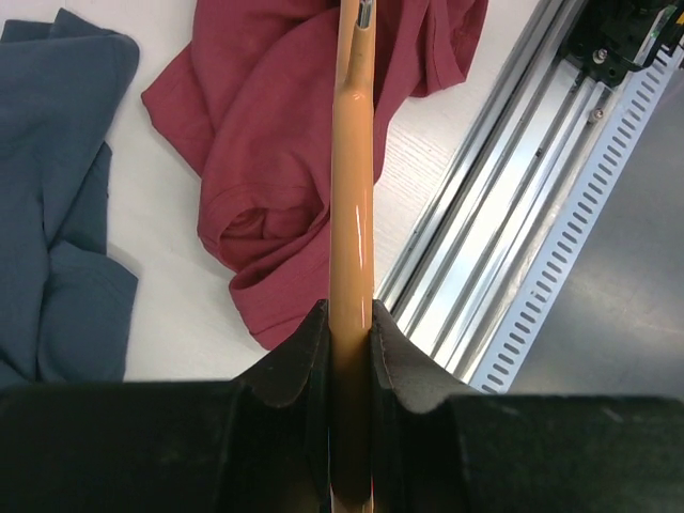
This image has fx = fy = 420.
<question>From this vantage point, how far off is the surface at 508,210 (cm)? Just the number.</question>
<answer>39.2</answer>
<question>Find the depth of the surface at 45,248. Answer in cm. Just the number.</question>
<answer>29.8</answer>
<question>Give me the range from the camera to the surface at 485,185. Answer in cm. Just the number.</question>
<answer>39.1</answer>
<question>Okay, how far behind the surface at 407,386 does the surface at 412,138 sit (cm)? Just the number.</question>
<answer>29.7</answer>
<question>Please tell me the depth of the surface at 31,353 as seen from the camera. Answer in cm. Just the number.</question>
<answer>29.0</answer>
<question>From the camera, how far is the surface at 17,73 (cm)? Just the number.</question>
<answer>28.7</answer>
